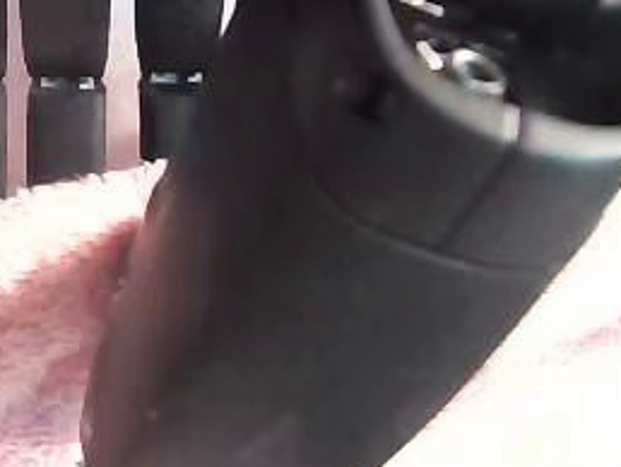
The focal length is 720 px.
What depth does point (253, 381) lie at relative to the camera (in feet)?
0.252

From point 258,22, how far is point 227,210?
0.057 ft

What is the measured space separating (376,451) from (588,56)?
0.158 feet

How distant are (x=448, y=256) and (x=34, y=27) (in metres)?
0.095

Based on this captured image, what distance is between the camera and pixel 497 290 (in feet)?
0.226

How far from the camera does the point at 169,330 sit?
7.9 centimetres

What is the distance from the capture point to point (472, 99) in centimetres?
5.4

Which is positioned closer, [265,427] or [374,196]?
[374,196]

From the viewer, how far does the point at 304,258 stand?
0.210ft

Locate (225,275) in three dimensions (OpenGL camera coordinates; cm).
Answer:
(-0.8, -0.4, -6.9)

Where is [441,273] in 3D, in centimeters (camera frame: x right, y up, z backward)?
(1.1, -0.3, -6.5)

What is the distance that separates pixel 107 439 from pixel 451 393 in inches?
1.80

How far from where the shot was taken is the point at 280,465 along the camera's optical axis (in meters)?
0.087

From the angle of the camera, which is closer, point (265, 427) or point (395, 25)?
point (395, 25)

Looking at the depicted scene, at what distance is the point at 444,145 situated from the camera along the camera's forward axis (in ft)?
0.180

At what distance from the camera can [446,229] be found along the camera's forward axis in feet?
0.201

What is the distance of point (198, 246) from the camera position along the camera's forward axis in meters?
0.070

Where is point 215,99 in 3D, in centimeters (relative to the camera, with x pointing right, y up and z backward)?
(-0.9, 1.2, -6.6)
